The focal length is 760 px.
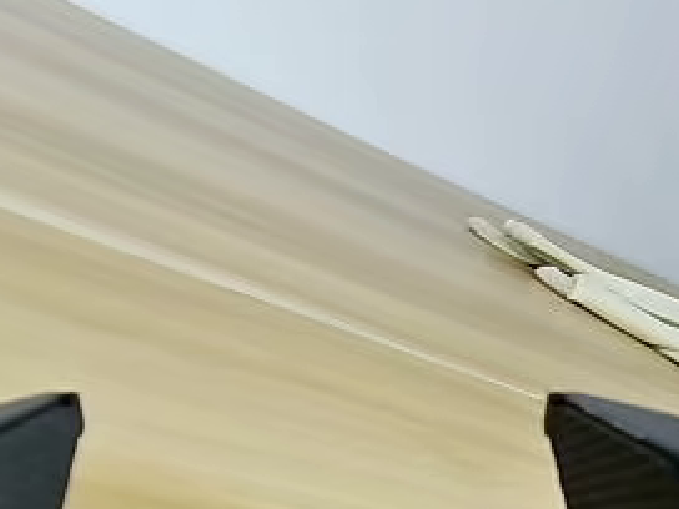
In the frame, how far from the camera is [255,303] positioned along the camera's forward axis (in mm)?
288

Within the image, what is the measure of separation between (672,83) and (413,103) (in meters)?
0.245

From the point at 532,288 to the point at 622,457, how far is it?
0.534 m

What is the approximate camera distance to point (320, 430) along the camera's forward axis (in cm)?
22.6

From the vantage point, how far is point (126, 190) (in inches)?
13.06

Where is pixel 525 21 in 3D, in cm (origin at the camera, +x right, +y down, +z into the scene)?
(15.3, -19.3, 70.2)

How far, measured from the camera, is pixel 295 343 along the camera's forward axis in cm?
27.7

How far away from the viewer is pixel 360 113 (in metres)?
0.697

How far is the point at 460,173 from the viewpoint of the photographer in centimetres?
74.6

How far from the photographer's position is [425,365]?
12.79 inches

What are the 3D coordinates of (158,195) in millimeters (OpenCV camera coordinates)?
(-84, -27, 351)

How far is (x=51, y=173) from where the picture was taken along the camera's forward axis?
0.302 metres

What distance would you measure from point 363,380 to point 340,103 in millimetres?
448

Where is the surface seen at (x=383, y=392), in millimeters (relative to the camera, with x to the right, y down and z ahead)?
(16, 50, 274)

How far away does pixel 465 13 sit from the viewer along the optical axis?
0.685 m
